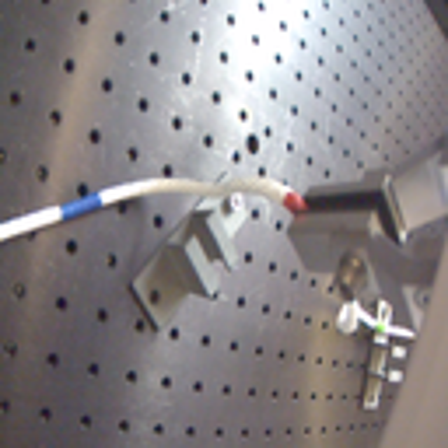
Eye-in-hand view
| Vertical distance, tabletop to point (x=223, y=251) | 2.8 centimetres |
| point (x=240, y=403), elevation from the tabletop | 0.0 centimetres |
